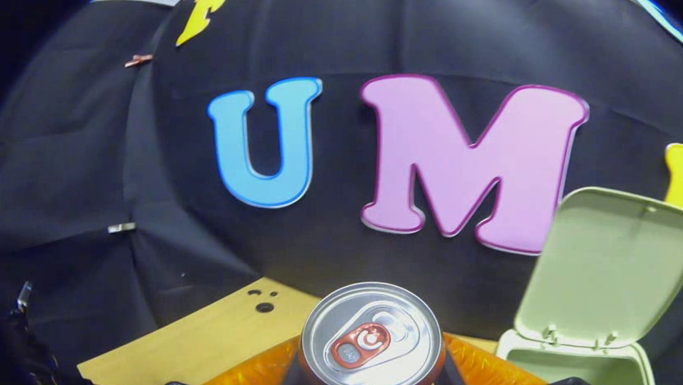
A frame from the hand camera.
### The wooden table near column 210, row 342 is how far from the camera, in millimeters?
509 mm.

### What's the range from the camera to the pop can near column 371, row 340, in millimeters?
78 mm.

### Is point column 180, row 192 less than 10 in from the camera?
No.

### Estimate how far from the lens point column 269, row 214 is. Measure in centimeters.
64.1 cm.

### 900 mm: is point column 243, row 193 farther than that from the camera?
No.

